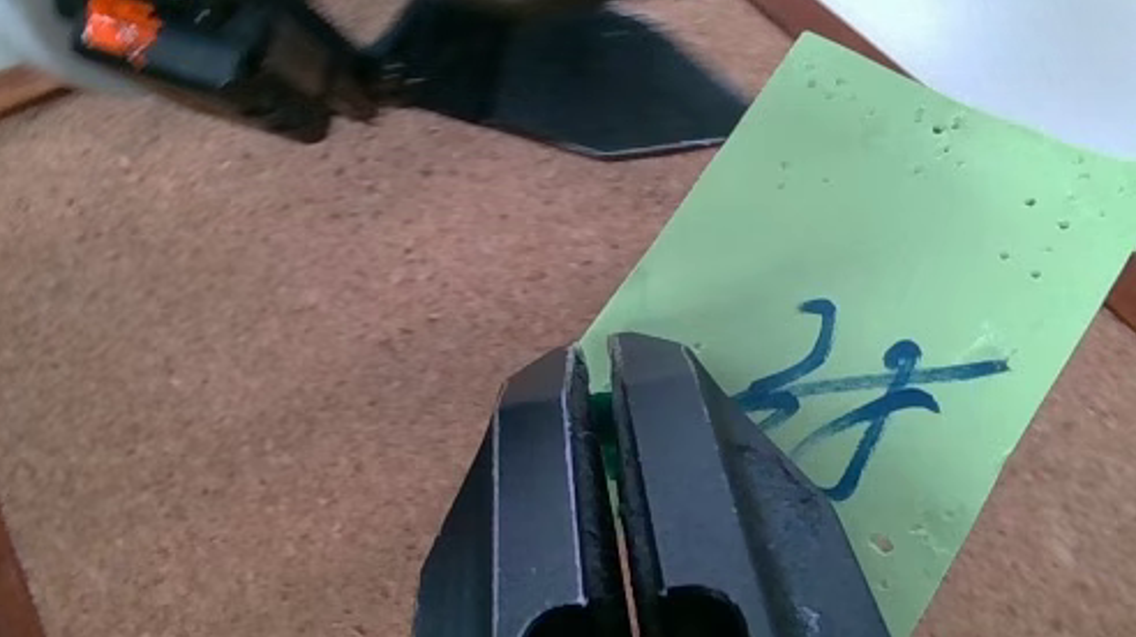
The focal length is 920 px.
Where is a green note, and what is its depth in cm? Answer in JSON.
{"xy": [887, 264], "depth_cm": 11.3}
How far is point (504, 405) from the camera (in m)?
0.095
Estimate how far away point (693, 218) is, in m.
0.119
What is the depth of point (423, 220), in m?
0.251
